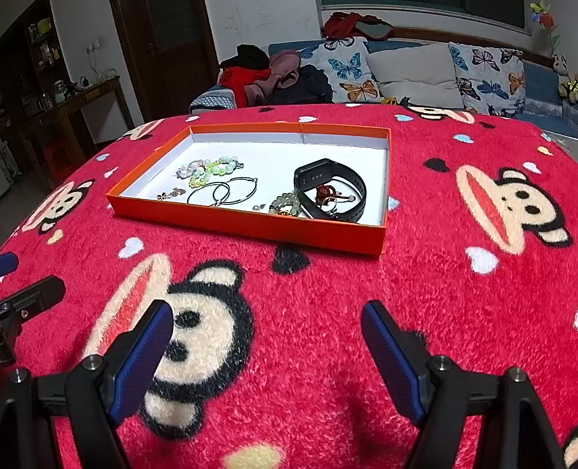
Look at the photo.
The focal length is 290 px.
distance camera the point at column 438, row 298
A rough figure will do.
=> Approx. 18 centimetres
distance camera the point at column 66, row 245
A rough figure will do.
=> Approx. 27 centimetres
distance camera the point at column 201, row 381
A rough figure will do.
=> Approx. 15 centimetres
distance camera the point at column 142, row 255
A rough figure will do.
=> Approx. 24 centimetres
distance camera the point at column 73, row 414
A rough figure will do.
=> Approx. 4 centimetres
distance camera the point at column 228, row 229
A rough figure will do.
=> Approx. 25 centimetres
